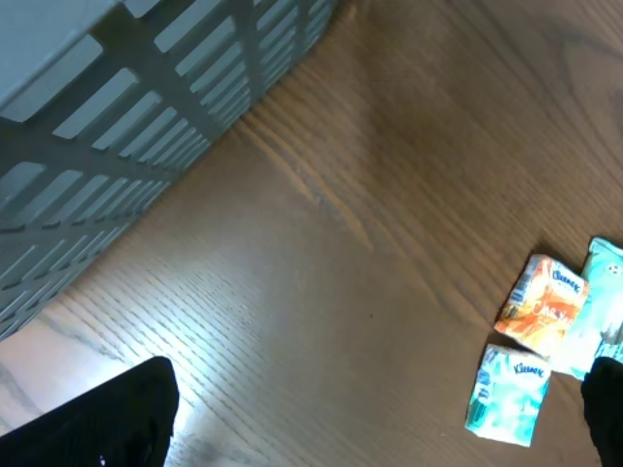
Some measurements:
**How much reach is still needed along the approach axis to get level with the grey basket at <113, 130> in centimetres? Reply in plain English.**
7.0 centimetres from the fingertips.

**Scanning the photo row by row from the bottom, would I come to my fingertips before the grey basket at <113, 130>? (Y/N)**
Y.

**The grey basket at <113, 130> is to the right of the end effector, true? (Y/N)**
N

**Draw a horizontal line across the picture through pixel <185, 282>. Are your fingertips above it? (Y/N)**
N.

